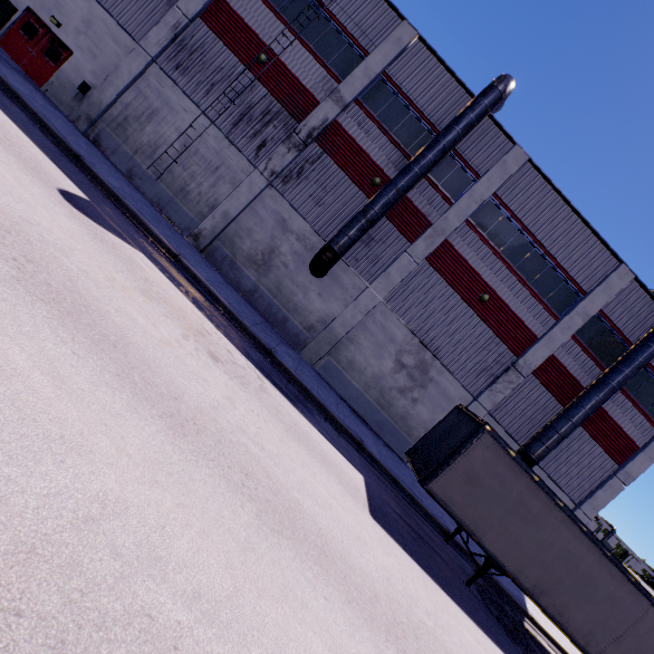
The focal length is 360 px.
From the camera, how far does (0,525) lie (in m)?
2.76

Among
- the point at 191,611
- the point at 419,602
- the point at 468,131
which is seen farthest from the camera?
the point at 468,131

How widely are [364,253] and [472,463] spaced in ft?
35.8

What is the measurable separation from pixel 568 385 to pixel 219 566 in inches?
782

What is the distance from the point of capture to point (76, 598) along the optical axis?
278cm

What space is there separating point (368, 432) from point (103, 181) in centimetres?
1496

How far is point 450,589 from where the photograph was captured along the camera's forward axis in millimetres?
9782

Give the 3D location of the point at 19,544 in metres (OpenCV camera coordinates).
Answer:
(-2.37, 1.68, 2.76)

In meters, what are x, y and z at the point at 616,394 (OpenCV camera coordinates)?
(15.05, 3.51, 18.41)

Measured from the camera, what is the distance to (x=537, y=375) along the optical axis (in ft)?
60.3

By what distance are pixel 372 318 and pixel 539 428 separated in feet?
34.4

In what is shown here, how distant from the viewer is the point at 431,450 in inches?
483

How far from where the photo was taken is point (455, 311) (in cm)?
1820

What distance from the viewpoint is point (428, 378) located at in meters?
18.4

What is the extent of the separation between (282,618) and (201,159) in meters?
18.8

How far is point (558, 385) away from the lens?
18403 mm

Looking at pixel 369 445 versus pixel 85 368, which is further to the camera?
pixel 369 445

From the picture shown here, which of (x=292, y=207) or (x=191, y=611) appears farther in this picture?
(x=292, y=207)

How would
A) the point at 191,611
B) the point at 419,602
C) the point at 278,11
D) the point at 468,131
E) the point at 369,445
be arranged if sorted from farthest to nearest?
the point at 278,11, the point at 468,131, the point at 369,445, the point at 419,602, the point at 191,611

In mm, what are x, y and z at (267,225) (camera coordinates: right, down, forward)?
(-2979, -5061, 17977)

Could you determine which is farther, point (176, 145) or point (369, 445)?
point (176, 145)

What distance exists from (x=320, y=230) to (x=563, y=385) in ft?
48.6

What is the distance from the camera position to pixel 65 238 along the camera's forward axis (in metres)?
7.58
